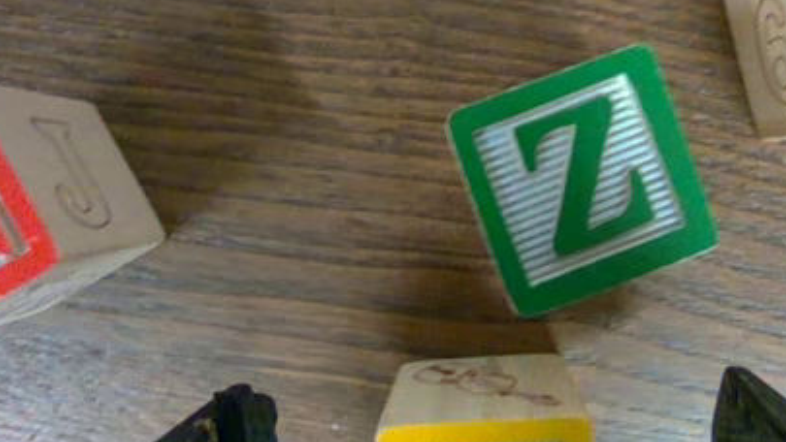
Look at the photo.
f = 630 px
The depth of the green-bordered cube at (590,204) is 9 cm.
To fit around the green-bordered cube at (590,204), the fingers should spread 3 cm.
